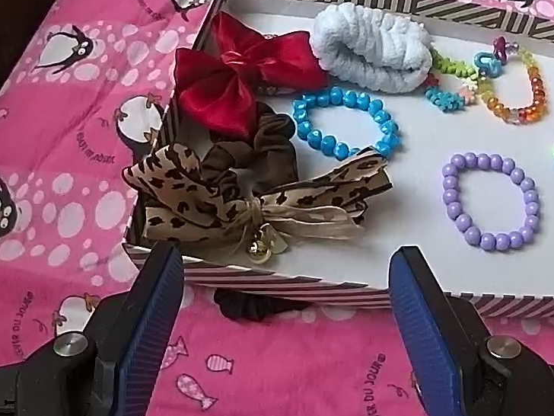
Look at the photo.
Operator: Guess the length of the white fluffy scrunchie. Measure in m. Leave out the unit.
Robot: 0.082
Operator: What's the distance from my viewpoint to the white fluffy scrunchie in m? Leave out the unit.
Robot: 0.293
